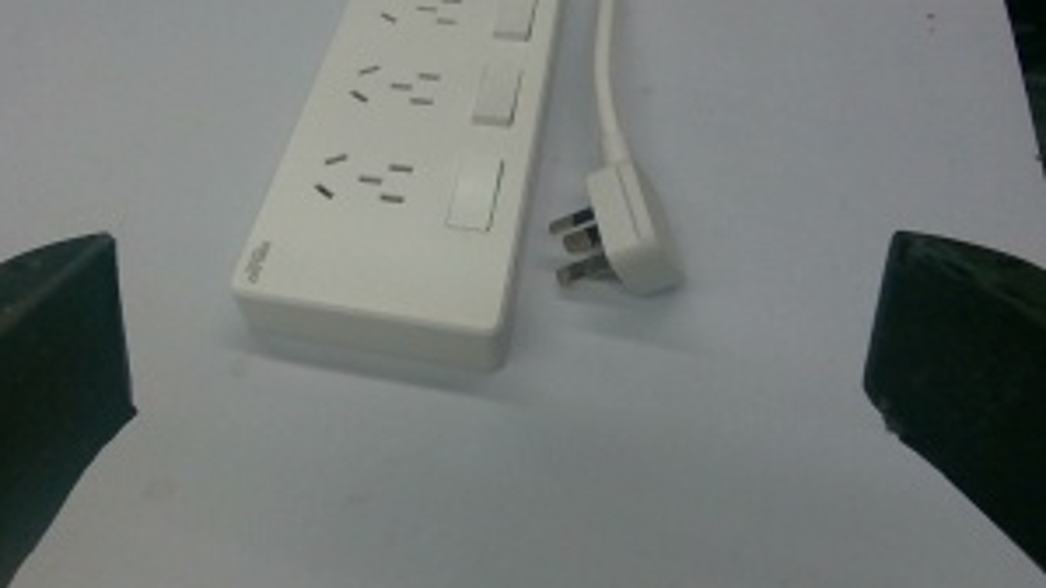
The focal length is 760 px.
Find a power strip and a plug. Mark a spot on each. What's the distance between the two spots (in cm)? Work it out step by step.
Power strip: pixel (376, 271), depth: about 23.4 cm
Plug: pixel (617, 232), depth: about 22.6 cm
Offset in the image plane: about 7.3 cm
Depth offset = 23.4 - 22.6 = 0.8 cm
Total distance = sqrt(offset in the image plane^2 + depth offset^2) = sqrt(7.3^2 + 0.8^2) = 7.3 cm
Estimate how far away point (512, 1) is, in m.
0.300
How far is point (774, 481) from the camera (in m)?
0.210
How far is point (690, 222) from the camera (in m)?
0.263
